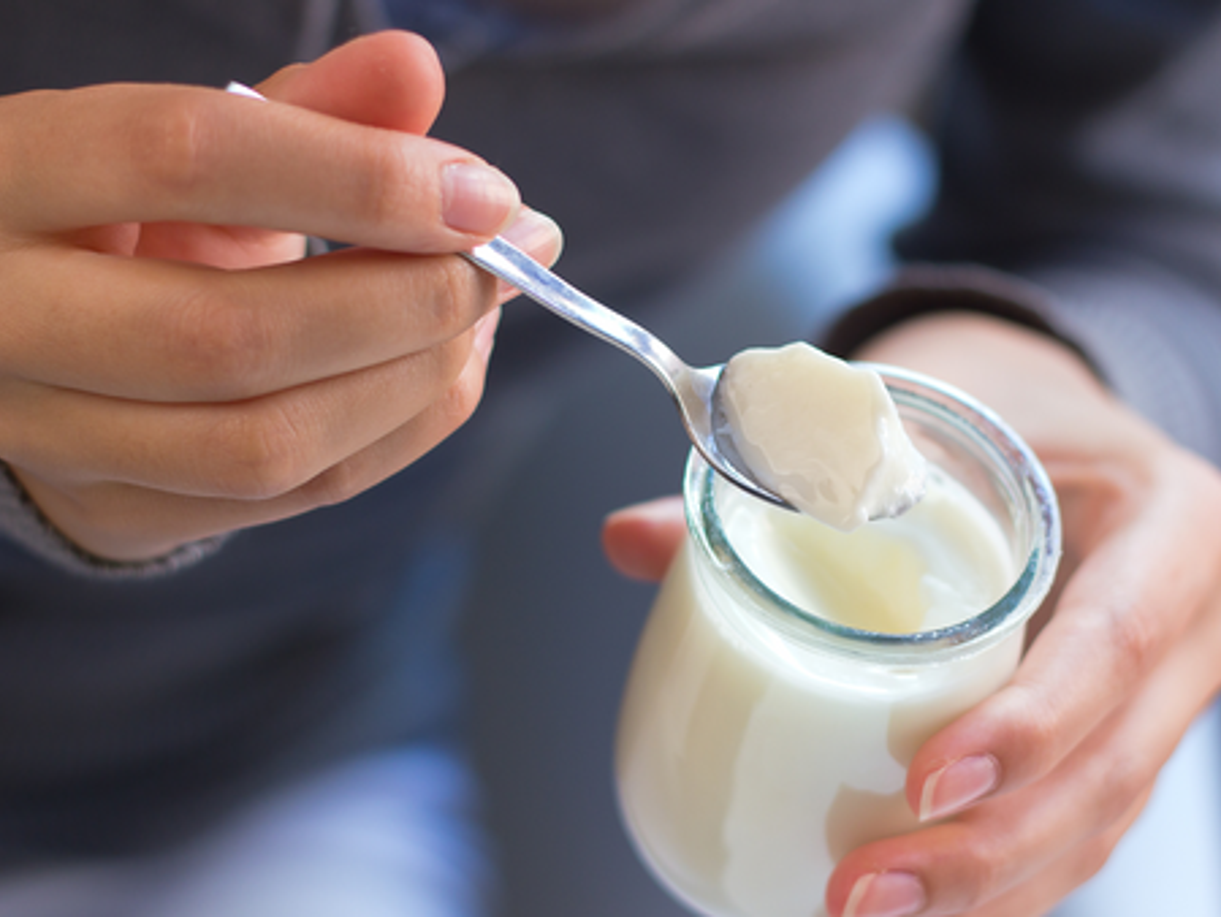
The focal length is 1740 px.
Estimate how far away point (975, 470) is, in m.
0.33
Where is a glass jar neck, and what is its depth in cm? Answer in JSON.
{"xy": [967, 459], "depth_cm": 33.0}
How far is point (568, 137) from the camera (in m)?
0.41
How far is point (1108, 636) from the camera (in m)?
0.31
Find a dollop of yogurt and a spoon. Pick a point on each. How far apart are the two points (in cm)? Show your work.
Dollop of yogurt: pixel (820, 435), depth ≈ 29.2 cm
Spoon: pixel (622, 337), depth ≈ 28.9 cm
Gap in the image plane ≈ 3.7 cm
Depth gap = 29.2 - 28.9 = 0.3 cm
Total distance = sqrt(gap in the image plane^2 + depth gap^2) = sqrt(3.7^2 + 0.3^2) = 3.7 cm
